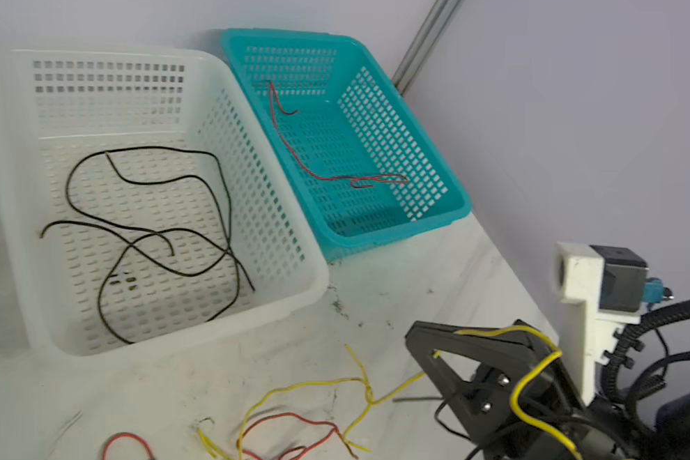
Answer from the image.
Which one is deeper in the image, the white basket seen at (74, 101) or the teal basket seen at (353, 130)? The teal basket is the more distant one.
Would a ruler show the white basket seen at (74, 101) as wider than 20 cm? yes
